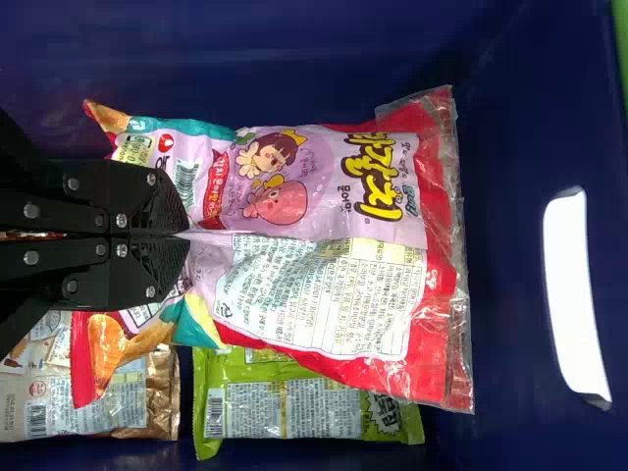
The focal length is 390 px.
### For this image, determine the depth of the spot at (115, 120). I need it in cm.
20.1 centimetres.

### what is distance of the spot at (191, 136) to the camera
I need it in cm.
20.6 centimetres.

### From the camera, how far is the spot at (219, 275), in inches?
6.7 inches.

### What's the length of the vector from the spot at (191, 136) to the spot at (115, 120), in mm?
40 millimetres.

